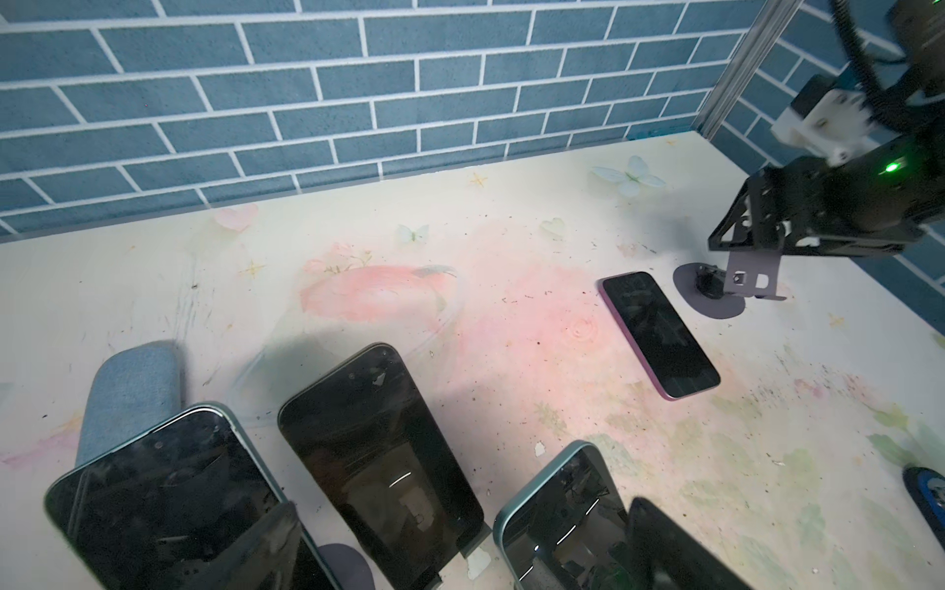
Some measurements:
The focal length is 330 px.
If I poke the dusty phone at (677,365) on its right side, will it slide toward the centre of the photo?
yes
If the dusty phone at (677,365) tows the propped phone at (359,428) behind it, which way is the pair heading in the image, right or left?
right
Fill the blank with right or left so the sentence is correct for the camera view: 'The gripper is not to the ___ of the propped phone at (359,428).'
left
